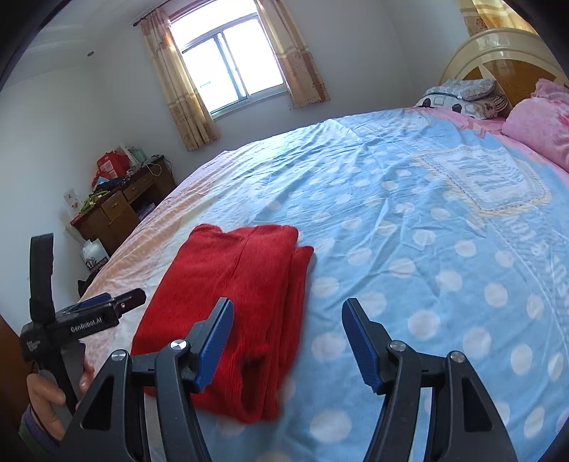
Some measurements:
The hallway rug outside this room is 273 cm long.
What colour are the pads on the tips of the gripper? Blue
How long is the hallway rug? 273 cm
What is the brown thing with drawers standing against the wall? It is a wooden desk.
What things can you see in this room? There is a bed with a patterned sheet, a folded cloth, pillows, a headboard, a wooden desk with things on it, a window with curtains, and a hand holding a black gripper device.
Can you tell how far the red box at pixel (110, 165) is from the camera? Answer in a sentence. I'd say 5.2 feet.
